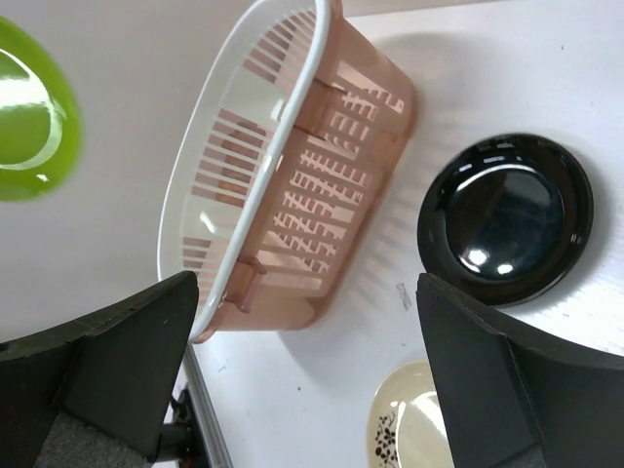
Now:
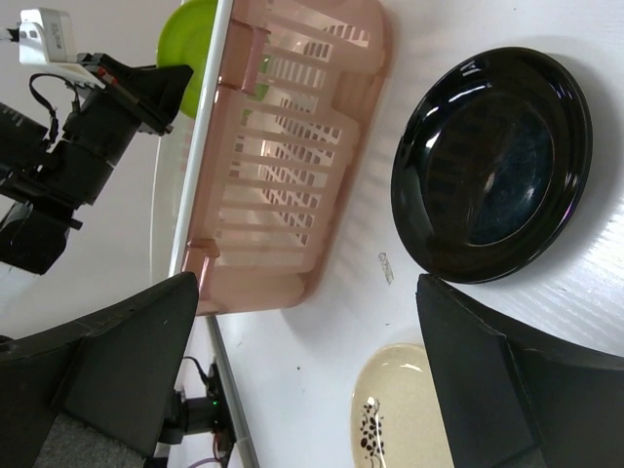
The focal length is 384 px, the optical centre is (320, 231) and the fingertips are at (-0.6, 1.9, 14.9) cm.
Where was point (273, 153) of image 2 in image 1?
[314, 188]
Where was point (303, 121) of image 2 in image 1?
[344, 165]
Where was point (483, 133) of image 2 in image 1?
[502, 193]
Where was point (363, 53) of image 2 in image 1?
[398, 117]
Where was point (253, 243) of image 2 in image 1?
[280, 265]
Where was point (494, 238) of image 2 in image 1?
[509, 275]
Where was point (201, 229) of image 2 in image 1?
[253, 247]
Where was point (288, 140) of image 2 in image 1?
[329, 179]
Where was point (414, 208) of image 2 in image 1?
[441, 246]
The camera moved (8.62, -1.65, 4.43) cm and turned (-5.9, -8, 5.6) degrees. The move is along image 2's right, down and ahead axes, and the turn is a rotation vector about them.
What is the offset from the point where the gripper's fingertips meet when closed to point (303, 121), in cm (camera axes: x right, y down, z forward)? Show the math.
In image 1: (344, 165)
Lens distortion: small
Corrected for the turn = (344, 165) rotated by (5.9, 8, -5.6) degrees = (391, 117)
Disparity in x = 391 - 303 = 88 px
Pixels from centre = 391 - 320 = 71 px
Depth = (focal length · move right - pixels from centre · move ahead) / disparity = (384 · 8.62 - 71 · 4.43) / 88 = (3310.08 - 314.53) / 88 = 2995.55 / 88 = 34.0 cm
Right of the camera = (x - centre x) · depth / focal length = (303 - 320) · 34.0 / 384 = -1.5 cm
Down from the camera = (y - centre y) · depth / focal length = (121 - 231) · 34.0 / 384 = -9.7 cm
Offset = (right, down, depth) - fingertips = (-1.5, -9.7, 34.0) - (-0.6, 1.9, 14.9) = (-0.9, -11.6, 19.1) cm
Would the fingertips close on that exact spot? no
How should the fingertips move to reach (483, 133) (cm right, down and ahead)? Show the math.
In image 1: (502, 193)
Lens distortion: small
Corrected for the turn = (502, 193) rotated by (5.9, 8, -5.6) degrees = (570, 125)
Disparity in x = 570 - 483 = 87 px
Pixels from centre = 570 - 320 = 250 px
Depth = (focal length · move right - pixels from centre · move ahead) / disparity = (384 · 8.62 - 250 · 4.43) / 87 = (3310.08 - 1107.5) / 87 = 2202.58 / 87 = 25.3 cm
Right of the camera = (x - centre x) · depth / focal length = (483 - 320) · 25.3 / 384 = 10.7 cm
Down from the camera = (y - centre y) · depth / focal length = (133 - 231) · 25.3 / 384 = -6.5 cm
Offset = (right, down, depth) - fingertips = (10.7, -6.5, 25.3) - (-0.6, 1.9, 14.9) = (11.3, -8.4, 10.4) cm
Would the fingertips close on that exact spot? no
